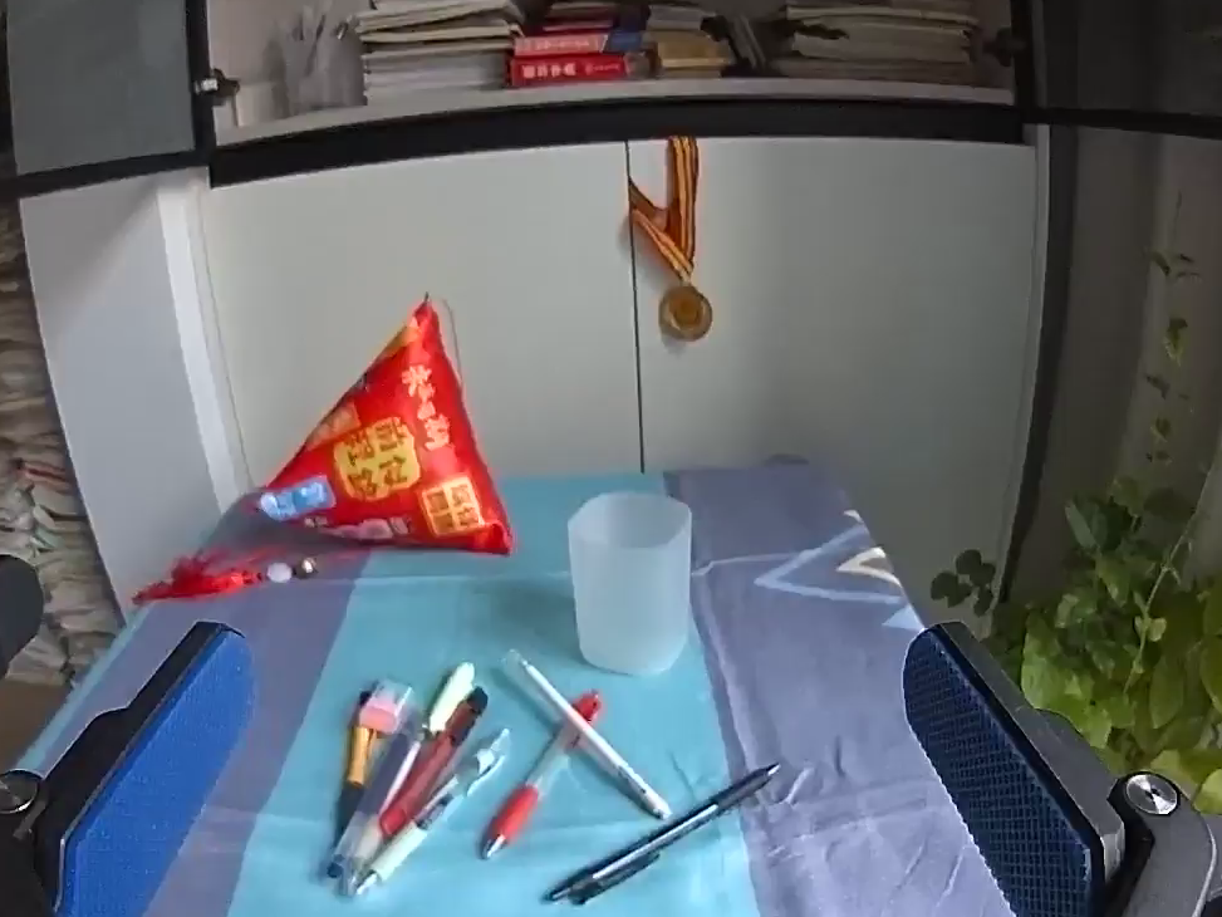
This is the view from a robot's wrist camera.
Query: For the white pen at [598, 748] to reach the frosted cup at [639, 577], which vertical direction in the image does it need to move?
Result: up
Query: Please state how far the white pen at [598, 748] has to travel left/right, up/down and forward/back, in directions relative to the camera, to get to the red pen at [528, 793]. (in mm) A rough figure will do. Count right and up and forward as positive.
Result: -37, -12, -33
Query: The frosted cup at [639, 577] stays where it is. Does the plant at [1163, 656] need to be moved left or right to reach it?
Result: left
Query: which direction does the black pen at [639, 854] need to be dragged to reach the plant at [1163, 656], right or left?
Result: right
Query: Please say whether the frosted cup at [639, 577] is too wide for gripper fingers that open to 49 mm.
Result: yes
